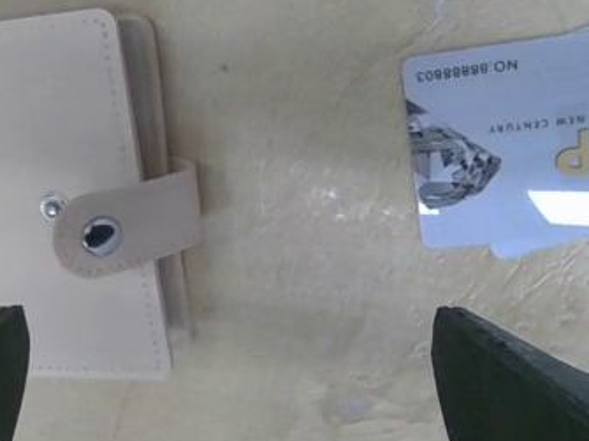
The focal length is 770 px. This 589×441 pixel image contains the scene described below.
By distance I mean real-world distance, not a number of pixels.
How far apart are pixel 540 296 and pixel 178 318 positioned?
106 millimetres

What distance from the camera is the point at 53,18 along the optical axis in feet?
0.616

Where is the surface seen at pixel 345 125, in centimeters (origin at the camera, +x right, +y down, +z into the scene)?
(1.3, -2.6, 20.7)

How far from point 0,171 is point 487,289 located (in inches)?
5.51

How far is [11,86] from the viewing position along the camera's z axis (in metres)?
0.196

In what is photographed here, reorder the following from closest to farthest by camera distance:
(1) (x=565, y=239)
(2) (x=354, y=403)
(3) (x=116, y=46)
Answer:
(3) (x=116, y=46), (1) (x=565, y=239), (2) (x=354, y=403)

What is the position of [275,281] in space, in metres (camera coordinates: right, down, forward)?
(-0.006, 0.018, 0.228)

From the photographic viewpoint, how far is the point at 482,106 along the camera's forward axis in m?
0.199

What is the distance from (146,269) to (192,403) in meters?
0.062

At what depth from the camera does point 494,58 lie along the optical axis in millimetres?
195

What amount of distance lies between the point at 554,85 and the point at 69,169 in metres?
0.127

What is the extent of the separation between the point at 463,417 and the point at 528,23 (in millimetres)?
106

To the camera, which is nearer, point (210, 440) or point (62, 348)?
point (62, 348)

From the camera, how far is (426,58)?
0.197 m

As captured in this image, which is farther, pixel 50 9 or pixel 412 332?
pixel 412 332

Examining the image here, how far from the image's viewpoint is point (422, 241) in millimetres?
217

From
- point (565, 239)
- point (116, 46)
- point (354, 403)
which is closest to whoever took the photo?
point (116, 46)

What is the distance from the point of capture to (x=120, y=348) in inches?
8.55

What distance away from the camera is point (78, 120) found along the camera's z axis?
0.197 metres

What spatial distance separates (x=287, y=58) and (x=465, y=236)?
2.70 inches

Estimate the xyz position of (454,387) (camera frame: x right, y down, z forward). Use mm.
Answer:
(28, 29, 137)

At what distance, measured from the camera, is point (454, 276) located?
220mm

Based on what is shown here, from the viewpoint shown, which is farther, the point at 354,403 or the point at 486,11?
the point at 354,403
